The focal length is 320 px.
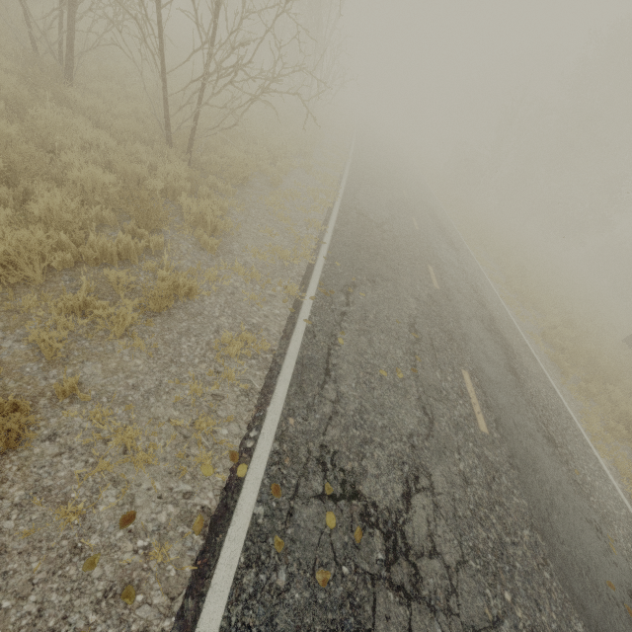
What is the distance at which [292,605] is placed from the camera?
269 centimetres

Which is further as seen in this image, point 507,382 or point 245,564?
point 507,382

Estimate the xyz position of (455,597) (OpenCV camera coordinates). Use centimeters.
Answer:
(145, 292, 328)

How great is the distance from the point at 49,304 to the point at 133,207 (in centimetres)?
225

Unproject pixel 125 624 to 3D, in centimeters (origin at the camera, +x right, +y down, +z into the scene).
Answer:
(-139, 226, 231)

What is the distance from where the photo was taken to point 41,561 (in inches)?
93.0

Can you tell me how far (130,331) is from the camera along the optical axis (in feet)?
13.4

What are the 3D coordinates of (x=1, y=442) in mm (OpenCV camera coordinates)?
(-2547, 1027, 2559)

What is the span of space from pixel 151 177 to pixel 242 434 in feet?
19.6

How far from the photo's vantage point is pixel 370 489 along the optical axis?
3766 mm

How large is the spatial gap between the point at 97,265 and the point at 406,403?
16.9ft

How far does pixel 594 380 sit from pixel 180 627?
12.0 m

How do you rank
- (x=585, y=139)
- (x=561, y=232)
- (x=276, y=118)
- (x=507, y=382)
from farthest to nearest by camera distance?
(x=561, y=232)
(x=585, y=139)
(x=276, y=118)
(x=507, y=382)

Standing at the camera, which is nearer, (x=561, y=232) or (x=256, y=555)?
(x=256, y=555)

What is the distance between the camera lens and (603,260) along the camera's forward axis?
3234 centimetres

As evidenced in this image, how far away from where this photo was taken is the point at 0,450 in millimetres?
2697

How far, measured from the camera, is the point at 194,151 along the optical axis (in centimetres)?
868

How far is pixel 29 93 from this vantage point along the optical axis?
637 centimetres

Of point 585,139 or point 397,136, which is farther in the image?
point 397,136

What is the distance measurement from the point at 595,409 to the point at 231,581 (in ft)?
35.4

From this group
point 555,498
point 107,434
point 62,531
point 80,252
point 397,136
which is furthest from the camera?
point 397,136

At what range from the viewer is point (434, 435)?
4.86 meters
